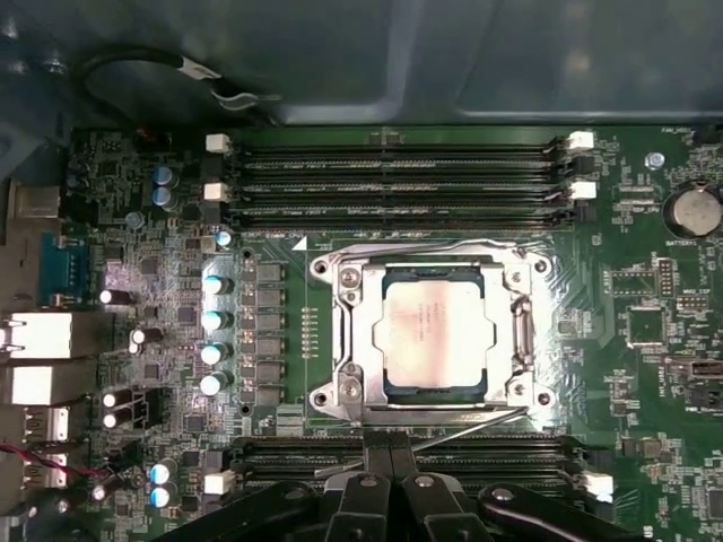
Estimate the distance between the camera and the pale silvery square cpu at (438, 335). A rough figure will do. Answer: 7 inches
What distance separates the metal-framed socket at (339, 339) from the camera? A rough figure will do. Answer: 7 inches
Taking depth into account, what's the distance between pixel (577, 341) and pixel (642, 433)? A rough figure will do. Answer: 2 inches
